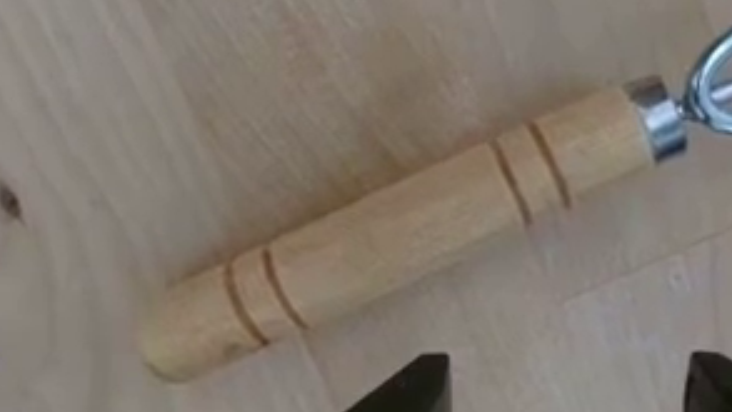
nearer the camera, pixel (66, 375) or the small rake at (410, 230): the small rake at (410, 230)
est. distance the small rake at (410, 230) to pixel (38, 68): 7 cm
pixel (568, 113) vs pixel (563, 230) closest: pixel (568, 113)
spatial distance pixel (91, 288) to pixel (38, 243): 1 cm
